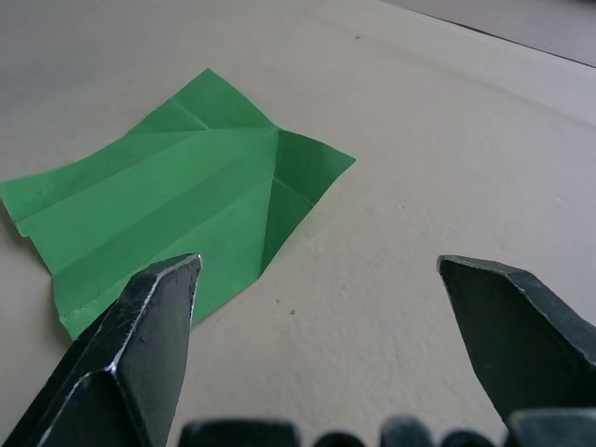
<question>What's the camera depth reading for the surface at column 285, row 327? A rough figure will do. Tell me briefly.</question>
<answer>15 centimetres.</answer>
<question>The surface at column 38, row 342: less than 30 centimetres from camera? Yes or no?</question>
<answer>yes</answer>
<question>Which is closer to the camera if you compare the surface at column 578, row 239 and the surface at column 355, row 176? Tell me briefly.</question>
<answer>The surface at column 578, row 239, it seems.</answer>
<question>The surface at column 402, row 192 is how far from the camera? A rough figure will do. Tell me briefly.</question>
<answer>That's 18 centimetres.</answer>
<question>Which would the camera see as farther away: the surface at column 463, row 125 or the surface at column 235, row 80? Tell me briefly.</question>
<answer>The surface at column 235, row 80 is the farther one.</answer>
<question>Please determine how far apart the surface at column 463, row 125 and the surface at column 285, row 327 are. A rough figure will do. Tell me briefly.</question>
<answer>Approximately 14 centimetres.</answer>
